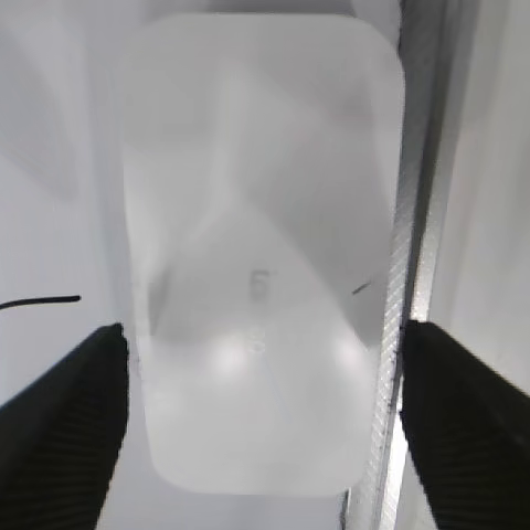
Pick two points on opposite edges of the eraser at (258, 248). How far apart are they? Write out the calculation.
Actual size ≈ 6.3 cm
Edges: (130, 248), (390, 248)
Size in the image = 390 − 130 = 260 px
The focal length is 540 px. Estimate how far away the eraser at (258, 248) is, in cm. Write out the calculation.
Depth = focal length × actual size / size in the image = 540 × 6.3 / 260 = 13.1 cm
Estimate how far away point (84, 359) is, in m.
0.100
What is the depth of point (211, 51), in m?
0.116
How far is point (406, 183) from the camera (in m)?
0.151
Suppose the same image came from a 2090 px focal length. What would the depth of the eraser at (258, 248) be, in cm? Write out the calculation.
Depth = focal length × actual size / size in the image = 2090 × 6.3 / 260 = 50.6 cm
